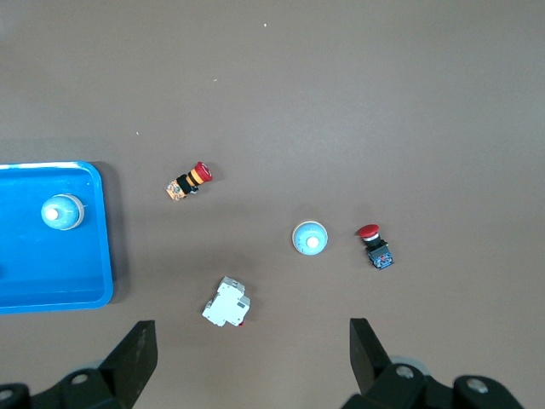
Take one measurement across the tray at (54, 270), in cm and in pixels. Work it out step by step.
Actual span ~ 26.1 cm
Edges: (50, 163), (57, 310)
Span in the image = sqrt((57 - 50)**2 + (310 - 163)**2) = 147 px
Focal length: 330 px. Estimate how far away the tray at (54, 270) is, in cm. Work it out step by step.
Distance = focal length * actual span / span in the image = 330 * 26.1 / 147 = 58.6 cm
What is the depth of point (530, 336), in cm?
65.6
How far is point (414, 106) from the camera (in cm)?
59.5
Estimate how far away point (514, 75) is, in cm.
59.4
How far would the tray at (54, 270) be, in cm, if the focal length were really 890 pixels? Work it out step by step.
Distance = focal length * actual span / span in the image = 890 * 26.1 / 147 = 158.0 cm
